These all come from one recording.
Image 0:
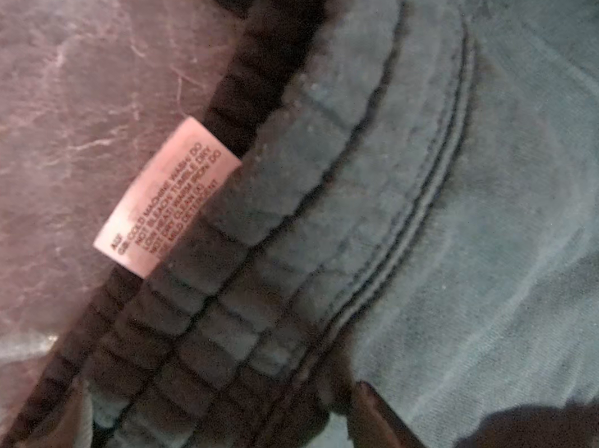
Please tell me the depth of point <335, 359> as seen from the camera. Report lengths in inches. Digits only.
4.1
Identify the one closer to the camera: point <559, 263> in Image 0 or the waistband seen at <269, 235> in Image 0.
waistband seen at <269, 235> in Image 0
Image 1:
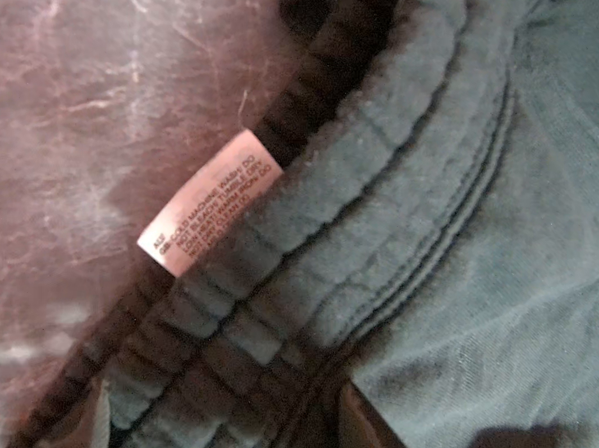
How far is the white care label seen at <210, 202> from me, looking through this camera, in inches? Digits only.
3.6
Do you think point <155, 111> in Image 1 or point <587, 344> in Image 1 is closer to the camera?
point <155, 111> in Image 1
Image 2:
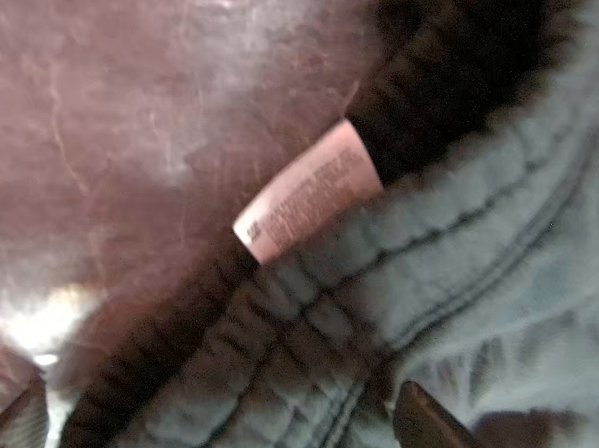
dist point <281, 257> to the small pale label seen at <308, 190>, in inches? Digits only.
0.6
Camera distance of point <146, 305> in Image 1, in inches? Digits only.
3.7
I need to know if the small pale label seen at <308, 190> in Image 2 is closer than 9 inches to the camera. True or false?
True
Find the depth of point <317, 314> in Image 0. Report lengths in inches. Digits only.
3.9
